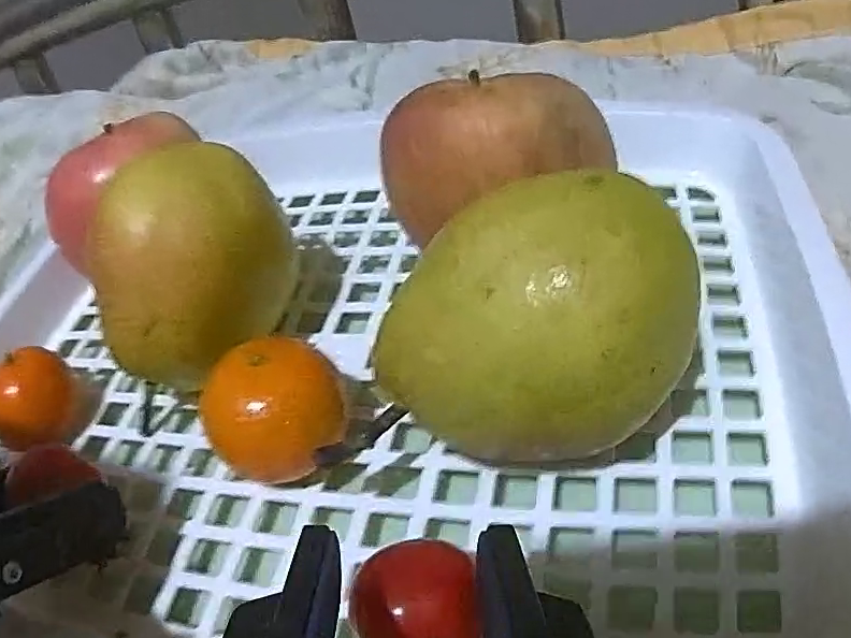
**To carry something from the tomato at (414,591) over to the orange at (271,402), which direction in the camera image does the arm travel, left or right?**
left

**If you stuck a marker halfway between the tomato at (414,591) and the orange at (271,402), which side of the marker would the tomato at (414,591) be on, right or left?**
right

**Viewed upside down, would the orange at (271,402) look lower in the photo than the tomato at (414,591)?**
yes

